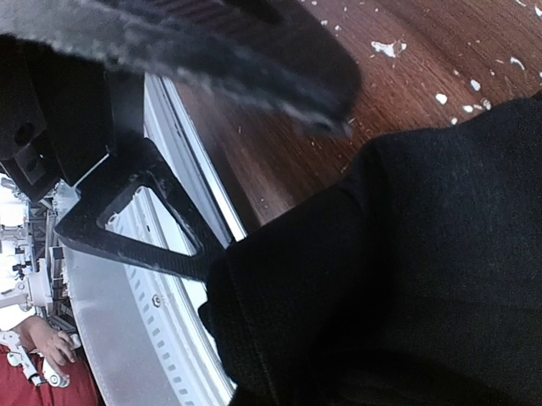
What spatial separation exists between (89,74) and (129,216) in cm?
17.5

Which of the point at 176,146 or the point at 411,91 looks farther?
the point at 176,146

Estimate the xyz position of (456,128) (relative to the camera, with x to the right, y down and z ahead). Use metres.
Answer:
(0.056, -0.022, 0.074)

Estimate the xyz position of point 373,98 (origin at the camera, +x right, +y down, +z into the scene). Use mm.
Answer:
(37, -38, 99)

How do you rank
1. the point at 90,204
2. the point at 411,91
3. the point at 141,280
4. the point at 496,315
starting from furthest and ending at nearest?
the point at 141,280, the point at 90,204, the point at 411,91, the point at 496,315

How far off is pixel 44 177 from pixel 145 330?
178mm

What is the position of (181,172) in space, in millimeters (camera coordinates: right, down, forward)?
(-61, -19, 182)

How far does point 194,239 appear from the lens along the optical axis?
0.397ft

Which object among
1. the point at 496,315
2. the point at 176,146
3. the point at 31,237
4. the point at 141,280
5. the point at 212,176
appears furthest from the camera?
the point at 31,237

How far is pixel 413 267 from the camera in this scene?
81mm

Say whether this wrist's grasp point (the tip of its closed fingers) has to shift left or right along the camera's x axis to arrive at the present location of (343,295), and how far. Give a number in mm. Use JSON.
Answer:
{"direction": "right", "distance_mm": 18}

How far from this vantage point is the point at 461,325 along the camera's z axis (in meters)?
0.068

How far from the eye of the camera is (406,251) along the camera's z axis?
8.3cm

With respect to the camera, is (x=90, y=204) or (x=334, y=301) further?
(x=90, y=204)

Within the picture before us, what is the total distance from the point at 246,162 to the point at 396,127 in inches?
2.96

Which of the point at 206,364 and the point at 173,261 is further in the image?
the point at 206,364

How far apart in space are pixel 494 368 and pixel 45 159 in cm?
18.1

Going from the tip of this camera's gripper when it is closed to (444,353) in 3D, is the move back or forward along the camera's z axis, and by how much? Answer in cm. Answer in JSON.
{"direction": "back", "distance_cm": 2.3}

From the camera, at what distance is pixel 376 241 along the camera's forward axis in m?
0.088

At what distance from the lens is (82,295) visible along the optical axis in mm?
396

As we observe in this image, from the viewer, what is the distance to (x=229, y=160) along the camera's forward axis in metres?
0.150

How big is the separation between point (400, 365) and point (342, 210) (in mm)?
55

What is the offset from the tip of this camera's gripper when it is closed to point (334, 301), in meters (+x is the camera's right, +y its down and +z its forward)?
(0.015, -0.026, -0.015)

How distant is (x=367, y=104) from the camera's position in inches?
3.97

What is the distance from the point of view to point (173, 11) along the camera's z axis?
0.027 m

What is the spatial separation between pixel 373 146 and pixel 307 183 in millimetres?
35

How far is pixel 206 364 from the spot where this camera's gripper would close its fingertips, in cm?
10.4
